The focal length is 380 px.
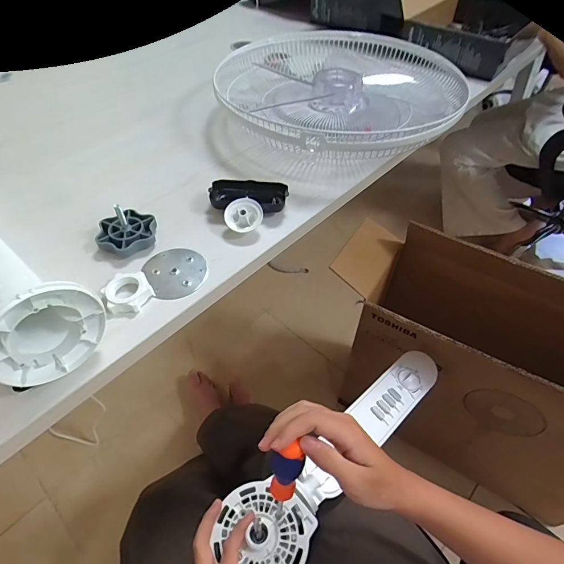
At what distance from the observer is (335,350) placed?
1242 millimetres

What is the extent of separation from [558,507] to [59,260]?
1.116 meters

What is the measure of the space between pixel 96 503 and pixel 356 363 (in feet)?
2.463

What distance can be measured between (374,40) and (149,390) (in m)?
1.083

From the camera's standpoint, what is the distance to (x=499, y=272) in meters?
0.771

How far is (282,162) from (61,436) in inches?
38.95

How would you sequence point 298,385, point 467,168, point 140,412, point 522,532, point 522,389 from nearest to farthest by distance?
point 522,532 < point 522,389 < point 140,412 < point 298,385 < point 467,168

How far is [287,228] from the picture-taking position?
21.31 inches

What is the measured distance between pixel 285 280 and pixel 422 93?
0.827m

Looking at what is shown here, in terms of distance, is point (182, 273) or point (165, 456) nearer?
point (182, 273)

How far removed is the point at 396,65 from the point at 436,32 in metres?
0.176

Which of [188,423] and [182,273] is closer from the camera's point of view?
[182,273]

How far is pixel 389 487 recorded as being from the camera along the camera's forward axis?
0.349m

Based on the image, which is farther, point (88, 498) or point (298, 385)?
point (298, 385)

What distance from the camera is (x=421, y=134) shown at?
1.903ft

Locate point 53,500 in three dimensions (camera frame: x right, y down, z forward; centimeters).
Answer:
(-58.4, 55.8, 97.5)

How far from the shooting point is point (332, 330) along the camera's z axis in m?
1.406

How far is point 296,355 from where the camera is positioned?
1277 millimetres

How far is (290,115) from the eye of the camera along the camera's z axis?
693 millimetres

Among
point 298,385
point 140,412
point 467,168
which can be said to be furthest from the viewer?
point 467,168

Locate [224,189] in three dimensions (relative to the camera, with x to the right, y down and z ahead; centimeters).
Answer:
(-8.5, -13.8, 56.9)

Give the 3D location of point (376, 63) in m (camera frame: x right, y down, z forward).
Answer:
(0.214, -0.492, 0.859)

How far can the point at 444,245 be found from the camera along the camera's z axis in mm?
829
